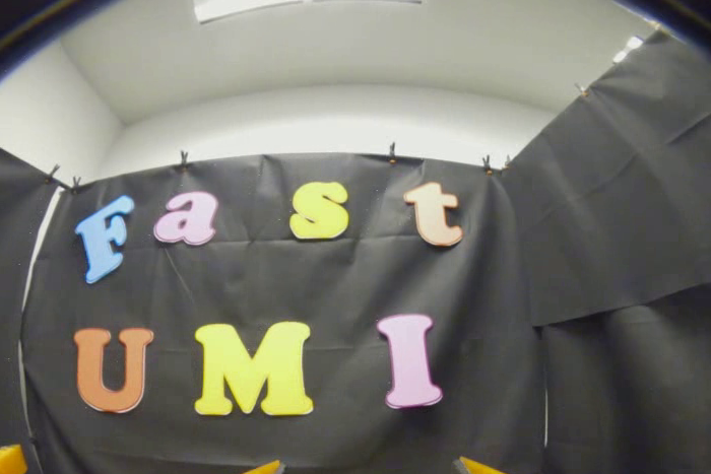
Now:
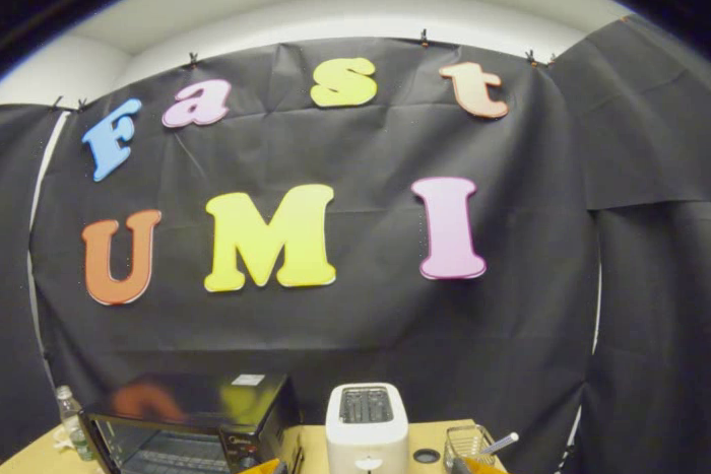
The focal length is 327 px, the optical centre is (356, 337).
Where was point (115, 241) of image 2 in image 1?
[108, 351]
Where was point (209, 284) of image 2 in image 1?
[199, 407]
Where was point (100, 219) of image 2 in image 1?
[92, 326]
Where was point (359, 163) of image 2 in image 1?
[332, 300]
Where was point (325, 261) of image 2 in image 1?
[303, 394]
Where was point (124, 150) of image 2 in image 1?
[116, 256]
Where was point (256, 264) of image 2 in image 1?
[242, 393]
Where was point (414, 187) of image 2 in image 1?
[380, 325]
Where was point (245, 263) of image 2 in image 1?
[232, 391]
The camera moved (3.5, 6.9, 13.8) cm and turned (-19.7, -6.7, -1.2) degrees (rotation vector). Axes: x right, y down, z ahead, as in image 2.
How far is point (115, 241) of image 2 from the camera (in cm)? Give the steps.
Match in image 1: (108, 351)
Lens distortion: too large to triangulate
Depth: about 72.5 cm
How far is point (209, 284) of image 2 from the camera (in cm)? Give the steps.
Match in image 1: (199, 407)
Lens distortion: too large to triangulate
Depth: about 79.5 cm
